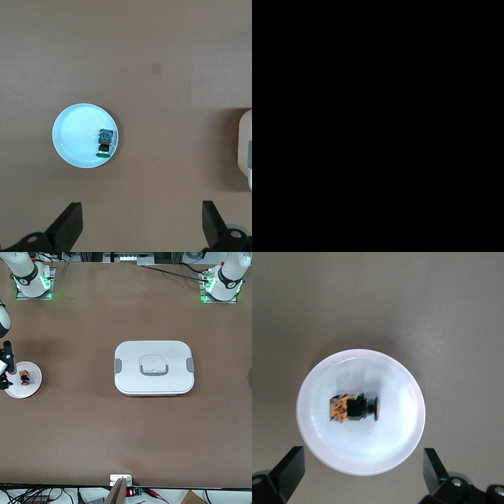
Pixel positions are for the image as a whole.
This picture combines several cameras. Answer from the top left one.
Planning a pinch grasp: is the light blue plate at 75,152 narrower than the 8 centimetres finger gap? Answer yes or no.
no
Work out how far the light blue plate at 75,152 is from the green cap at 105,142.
10.1 centimetres
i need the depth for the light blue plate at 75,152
58.7 centimetres
